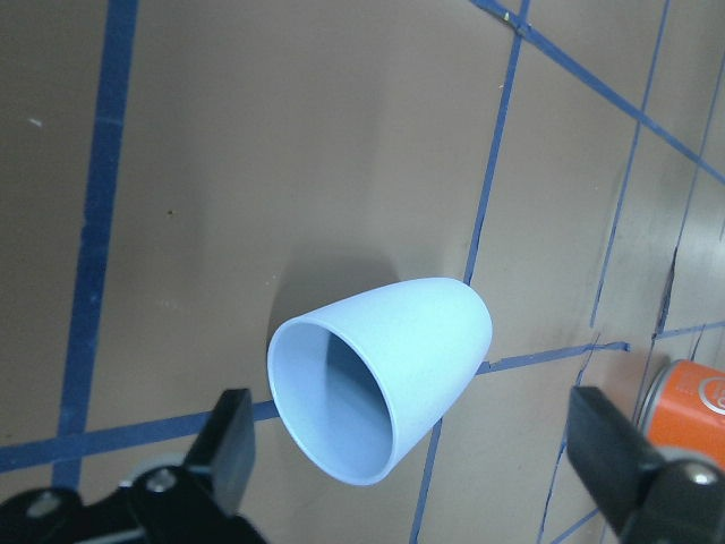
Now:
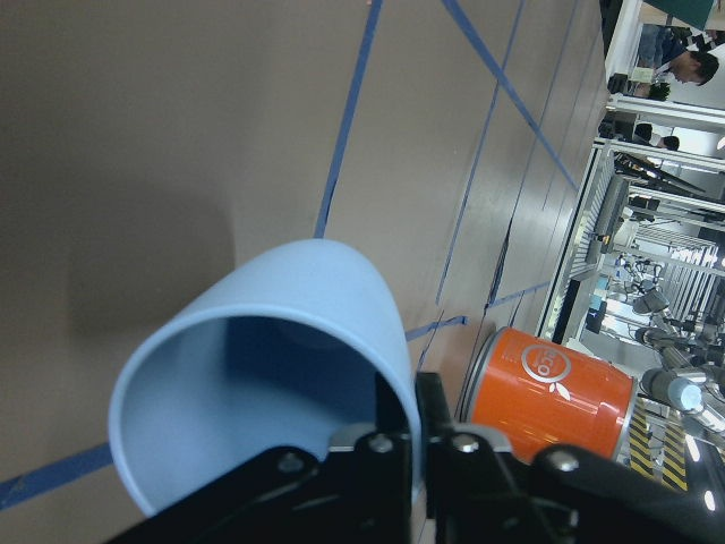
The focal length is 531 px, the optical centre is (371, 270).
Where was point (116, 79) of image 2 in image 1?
[342, 166]
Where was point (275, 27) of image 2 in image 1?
[433, 118]
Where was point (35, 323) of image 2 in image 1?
[300, 307]
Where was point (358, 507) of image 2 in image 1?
on the gripper
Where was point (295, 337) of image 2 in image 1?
hidden
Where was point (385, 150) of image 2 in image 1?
[525, 191]
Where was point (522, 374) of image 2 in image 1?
[700, 407]
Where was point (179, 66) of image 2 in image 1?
[375, 153]
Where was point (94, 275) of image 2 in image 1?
[329, 281]
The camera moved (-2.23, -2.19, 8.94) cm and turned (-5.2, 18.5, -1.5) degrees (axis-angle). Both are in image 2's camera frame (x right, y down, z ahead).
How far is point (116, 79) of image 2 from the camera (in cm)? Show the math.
Same point in image 1: (342, 166)
Lens distortion: small
With the camera's turn undone = (342, 166) rotated by (5.2, -18.5, 1.5) degrees = (161, 102)
Disparity in x = 161 - 116 = 45 px
Pixels from centre = 161 - 371 = -210 px
Depth = (focal length * move right - pixels from centre * move ahead) / disparity = (531 * (-2.23) - (-210) * 8.94) / 45 = (-1184.13 - (-1877.4)) / 45 = 693.27 / 45 = 15.4 cm
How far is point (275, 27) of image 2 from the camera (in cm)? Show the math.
Same point in image 1: (433, 118)
Lens distortion: small
With the camera's turn undone = (433, 118) rotated by (5.2, -18.5, 1.5) degrees = (264, 61)
Disparity in y = 61 - 27 = 34 px
Pixels from centre = 61 - 270 = -209 px
Depth = (focal length * move down - pixels from centre * move ahead) / disparity = (531 * (-2.19) - (-209) * 8.94) / 34 = (-1162.89 - (-1868.46)) / 34 = 705.57 / 34 = 20.8 cm
